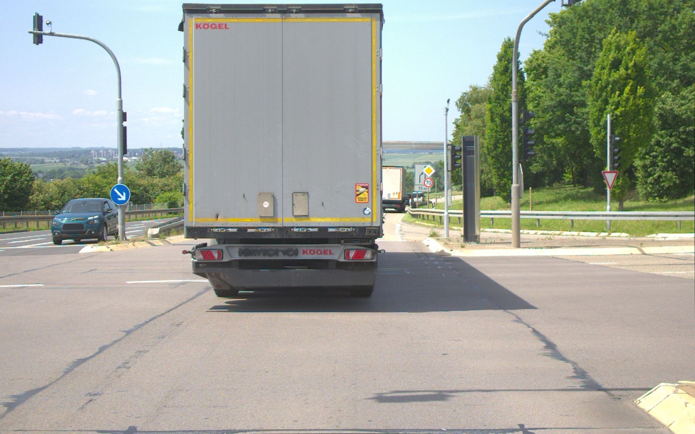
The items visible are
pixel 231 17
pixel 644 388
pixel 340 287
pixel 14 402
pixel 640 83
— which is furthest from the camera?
pixel 640 83

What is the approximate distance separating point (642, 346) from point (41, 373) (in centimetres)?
607

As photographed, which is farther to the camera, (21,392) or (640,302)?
(640,302)

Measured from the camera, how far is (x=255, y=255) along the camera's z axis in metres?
15.4

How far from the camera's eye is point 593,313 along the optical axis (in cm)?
1662

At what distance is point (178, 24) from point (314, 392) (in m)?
6.92

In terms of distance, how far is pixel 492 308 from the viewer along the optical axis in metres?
17.2

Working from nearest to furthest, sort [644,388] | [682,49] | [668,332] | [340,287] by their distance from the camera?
1. [644,388]
2. [668,332]
3. [340,287]
4. [682,49]

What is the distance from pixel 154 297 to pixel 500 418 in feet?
35.6

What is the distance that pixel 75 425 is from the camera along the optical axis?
27.2ft

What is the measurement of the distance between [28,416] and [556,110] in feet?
213

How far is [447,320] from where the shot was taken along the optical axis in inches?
610

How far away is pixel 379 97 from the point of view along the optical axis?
15.0 meters

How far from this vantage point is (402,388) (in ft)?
32.4

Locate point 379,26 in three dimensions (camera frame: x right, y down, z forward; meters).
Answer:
(0.41, -2.24, 15.01)

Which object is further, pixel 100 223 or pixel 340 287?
pixel 100 223

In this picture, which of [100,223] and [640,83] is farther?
[640,83]

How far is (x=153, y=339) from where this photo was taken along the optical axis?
1341 cm

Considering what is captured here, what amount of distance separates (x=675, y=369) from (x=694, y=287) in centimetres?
1080

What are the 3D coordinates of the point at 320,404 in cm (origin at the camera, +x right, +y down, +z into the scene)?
(-18, 140, 916)

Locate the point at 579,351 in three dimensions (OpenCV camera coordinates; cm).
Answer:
(233, 138, 1235)

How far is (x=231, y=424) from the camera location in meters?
8.39

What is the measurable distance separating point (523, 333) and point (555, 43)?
214ft
